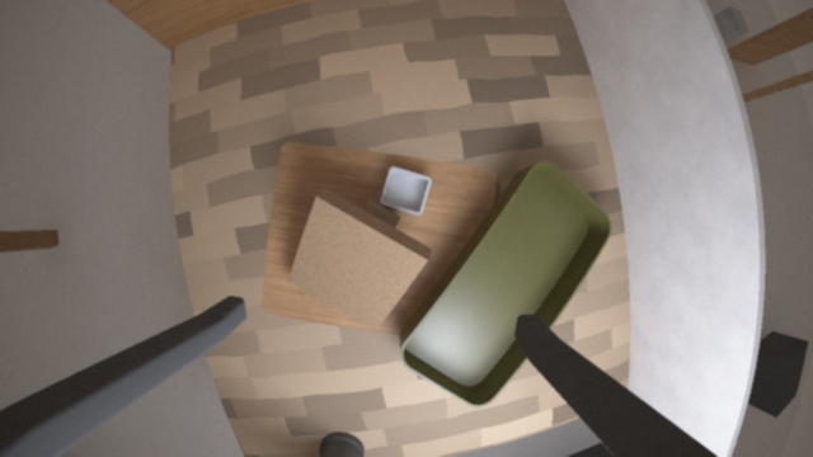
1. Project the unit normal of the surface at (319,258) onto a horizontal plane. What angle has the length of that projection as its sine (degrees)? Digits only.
35
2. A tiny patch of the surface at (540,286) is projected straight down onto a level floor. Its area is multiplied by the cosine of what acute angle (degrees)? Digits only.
0
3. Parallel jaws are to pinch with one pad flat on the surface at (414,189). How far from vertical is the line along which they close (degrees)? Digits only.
0
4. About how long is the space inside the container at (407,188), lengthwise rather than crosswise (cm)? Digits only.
6.1
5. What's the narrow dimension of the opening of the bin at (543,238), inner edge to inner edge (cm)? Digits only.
17.9
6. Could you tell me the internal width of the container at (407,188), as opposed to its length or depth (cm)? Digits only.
5.5
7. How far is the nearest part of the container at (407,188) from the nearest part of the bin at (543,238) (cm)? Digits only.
9.3
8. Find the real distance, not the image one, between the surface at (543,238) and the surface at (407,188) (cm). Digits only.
25.8
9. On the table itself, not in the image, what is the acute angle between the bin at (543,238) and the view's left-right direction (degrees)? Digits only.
53
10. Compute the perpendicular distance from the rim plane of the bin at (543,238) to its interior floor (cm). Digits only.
7.2
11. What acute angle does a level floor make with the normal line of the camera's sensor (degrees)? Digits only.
87
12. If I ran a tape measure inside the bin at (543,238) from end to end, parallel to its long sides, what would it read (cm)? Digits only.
38.8
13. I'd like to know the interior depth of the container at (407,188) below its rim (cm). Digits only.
2.3
